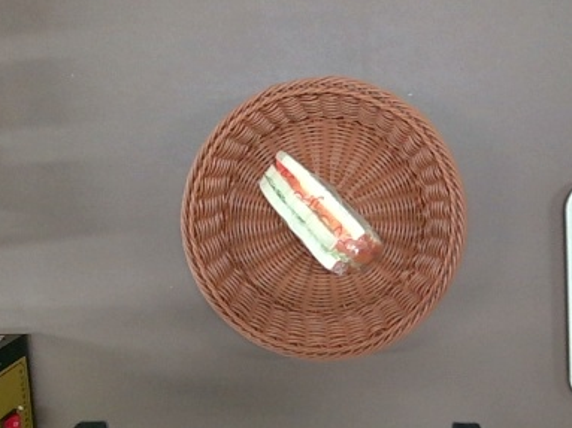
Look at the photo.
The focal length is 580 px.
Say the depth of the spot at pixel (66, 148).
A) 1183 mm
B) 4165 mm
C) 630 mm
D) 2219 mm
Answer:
C) 630 mm
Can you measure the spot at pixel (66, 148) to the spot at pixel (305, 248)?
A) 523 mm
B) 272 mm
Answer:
B) 272 mm
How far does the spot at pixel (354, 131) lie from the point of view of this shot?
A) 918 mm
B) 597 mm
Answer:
B) 597 mm
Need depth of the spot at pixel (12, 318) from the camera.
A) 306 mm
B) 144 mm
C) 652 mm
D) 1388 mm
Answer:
C) 652 mm
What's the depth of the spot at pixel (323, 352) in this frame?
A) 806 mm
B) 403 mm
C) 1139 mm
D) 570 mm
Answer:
D) 570 mm
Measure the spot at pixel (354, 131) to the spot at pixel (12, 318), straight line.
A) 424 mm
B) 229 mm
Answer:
A) 424 mm
